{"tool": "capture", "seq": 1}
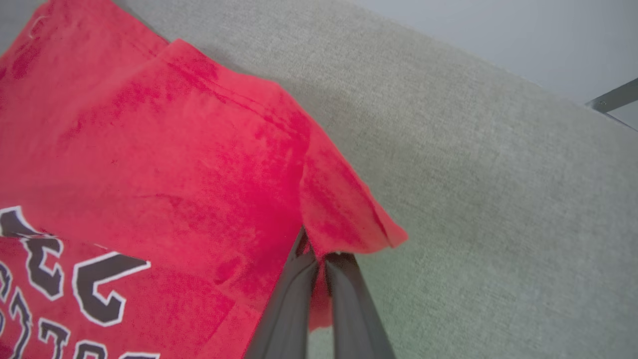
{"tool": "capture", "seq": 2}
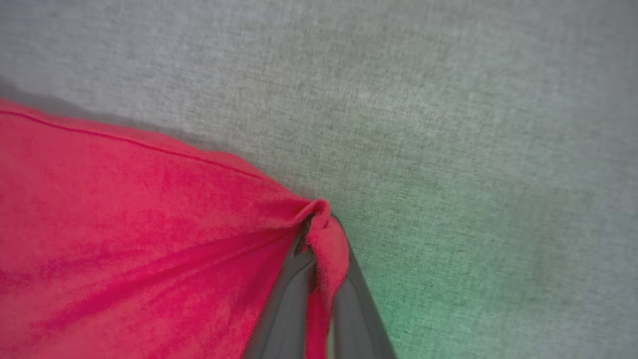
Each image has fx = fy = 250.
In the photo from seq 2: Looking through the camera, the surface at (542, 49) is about 3.6 in away.
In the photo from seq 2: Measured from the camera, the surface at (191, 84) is 3.8 in away.
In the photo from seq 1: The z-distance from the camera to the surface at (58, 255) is 6.5 in.
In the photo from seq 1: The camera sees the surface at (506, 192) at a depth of 6.6 in.
